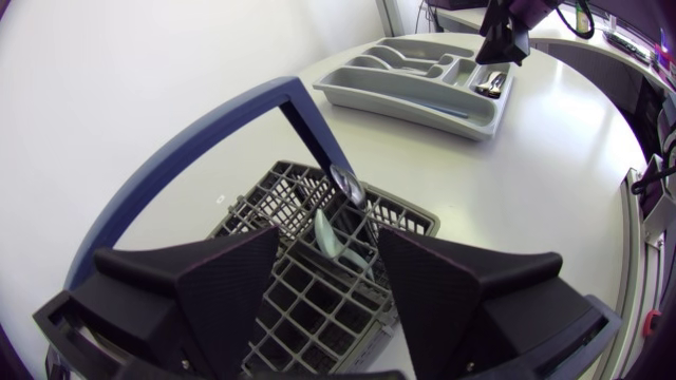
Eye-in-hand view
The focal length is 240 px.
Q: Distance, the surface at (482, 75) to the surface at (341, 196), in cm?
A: 41.9 cm.
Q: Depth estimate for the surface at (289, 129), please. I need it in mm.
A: 492 mm.
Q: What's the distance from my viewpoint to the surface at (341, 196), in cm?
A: 15.7 cm.
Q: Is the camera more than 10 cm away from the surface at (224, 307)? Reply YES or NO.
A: NO.
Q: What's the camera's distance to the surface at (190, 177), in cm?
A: 50.9 cm.
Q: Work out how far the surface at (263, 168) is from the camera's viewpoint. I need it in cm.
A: 42.7 cm.
